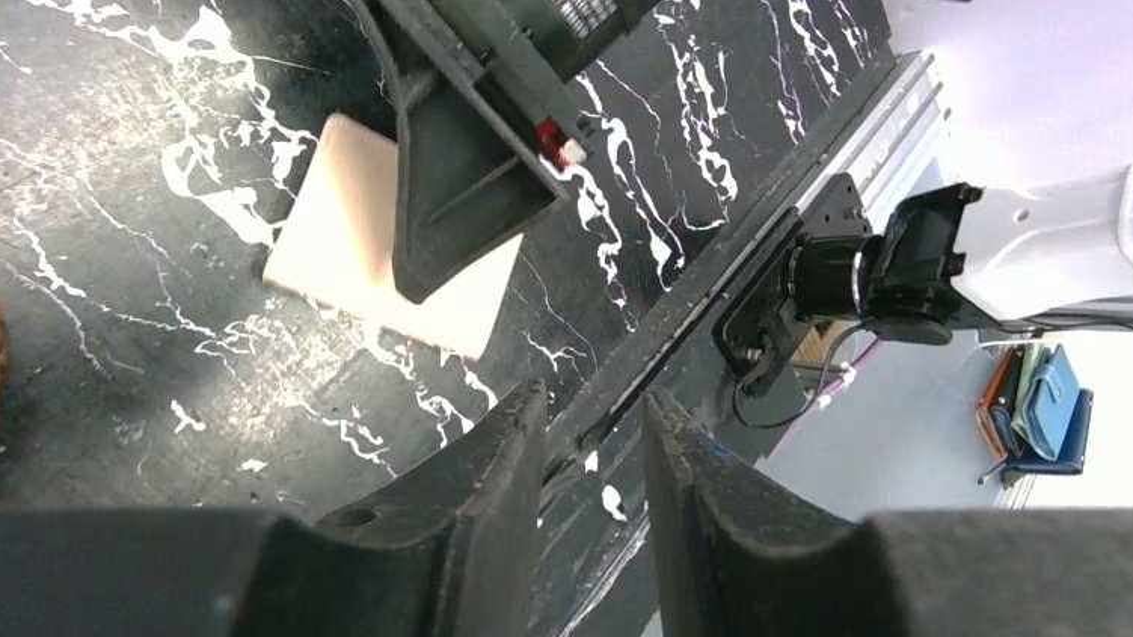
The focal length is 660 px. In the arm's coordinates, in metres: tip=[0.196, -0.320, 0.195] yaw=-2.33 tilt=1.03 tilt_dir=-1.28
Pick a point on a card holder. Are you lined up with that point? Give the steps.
Card holder: at (335, 236)
Where the gripper would land if lowered straight down: (335, 344)
Offset right in the picture ≈ 0.000 m
Offset up in the picture ≈ 0.048 m
Picture right, in the arm's axes = (cos(yaw), sin(yaw)) = (cos(-2.33), sin(-2.33)) = (-0.688, -0.725)
Picture up, in the arm's axes = (-sin(yaw), cos(yaw)) = (0.725, -0.688)
Move = offset right × picture right + offset up × picture up = 0.000 × (-0.688, -0.725) + 0.048 × (0.725, -0.688) = (0.035, -0.033) m
New position = tip + move = (0.196, -0.320) + (0.035, -0.033) = (0.231, -0.353) m
Distance to move = √(0.035² + (-0.033)²) = 0.048 m
Lined up (within 0.02 m)? 0.048 ≥ 0.02, so no
